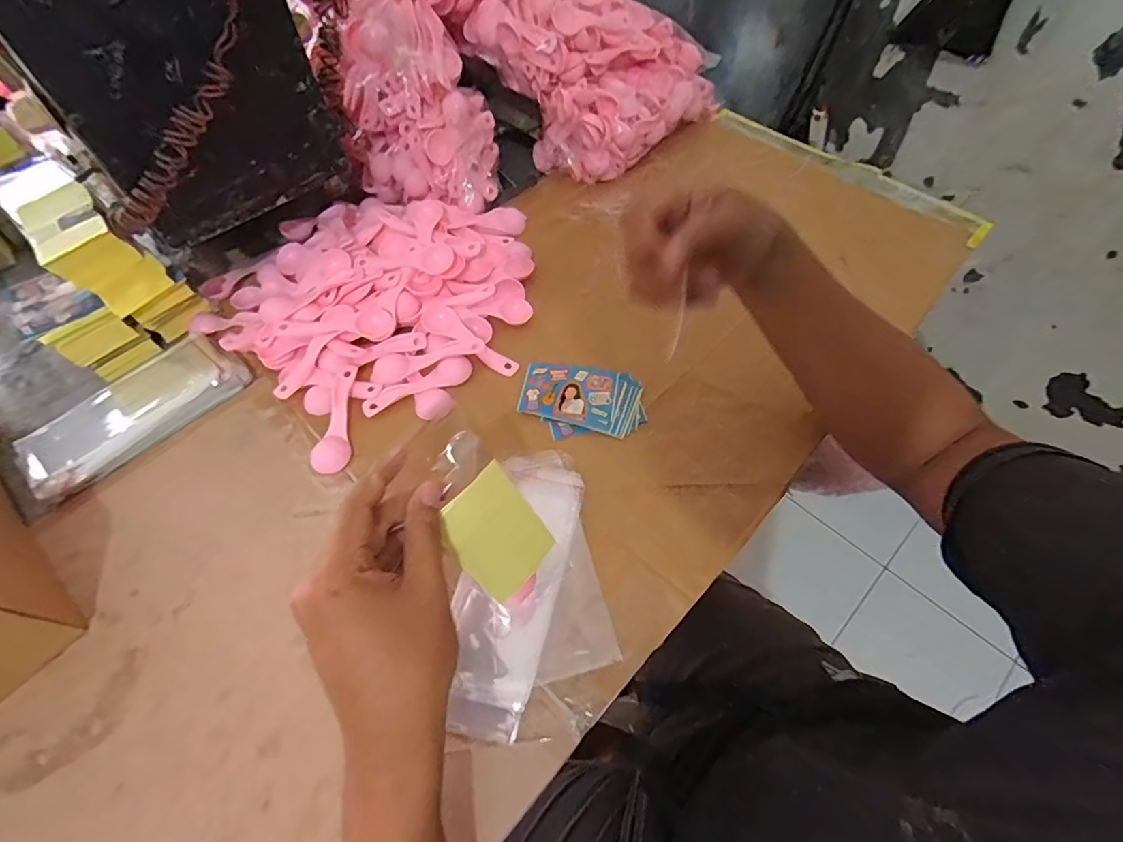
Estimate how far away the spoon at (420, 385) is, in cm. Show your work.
Edge pixels: (365, 415), (472, 366)
Real size across the line of sight: about 11.6 cm
Size in pixels = sqrt((472 - 365)^2 + (415 - 366)^2) = 118 px
Focal length: about 500 px
Depth = focal length * real size / size in pixels = 500 * 11.6 / 118 = 49.2 cm
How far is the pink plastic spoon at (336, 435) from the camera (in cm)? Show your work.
Edge pixels: (357, 368), (321, 474)
Real size across the line of sight: about 10.8 cm
Size in pixels = sqrt((357 - 321)^2 + (474 - 368)^2) = 112 px
Depth = focal length * real size / size in pixels = 500 * 10.8 / 112 = 48.2 cm
